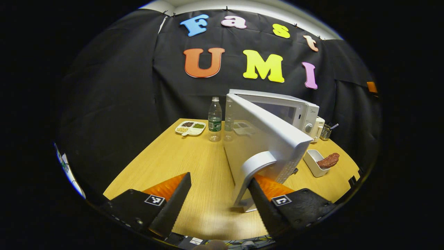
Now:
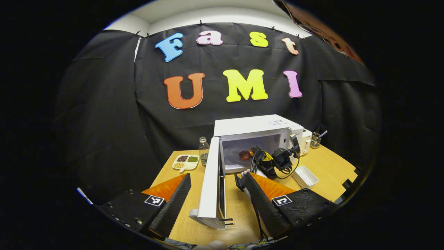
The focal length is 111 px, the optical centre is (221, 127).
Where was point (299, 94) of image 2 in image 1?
[315, 86]
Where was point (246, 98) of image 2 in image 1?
[263, 77]
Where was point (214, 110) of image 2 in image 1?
[229, 84]
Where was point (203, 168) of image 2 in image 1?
[208, 135]
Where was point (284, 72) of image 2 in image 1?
[303, 63]
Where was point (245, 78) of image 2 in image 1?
[264, 60]
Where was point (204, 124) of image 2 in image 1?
[216, 94]
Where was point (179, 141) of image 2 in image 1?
[187, 108]
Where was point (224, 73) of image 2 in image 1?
[244, 51]
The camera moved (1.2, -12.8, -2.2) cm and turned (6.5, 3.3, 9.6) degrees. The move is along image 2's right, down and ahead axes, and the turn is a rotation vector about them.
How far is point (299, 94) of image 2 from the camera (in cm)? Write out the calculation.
Match in image 1: (315, 86)
Lens distortion: too large to triangulate
Estimated depth ≈ 78.1 cm
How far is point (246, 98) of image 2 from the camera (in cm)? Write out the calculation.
Match in image 1: (263, 77)
Lens distortion: too large to triangulate
Estimated depth ≈ 79.9 cm
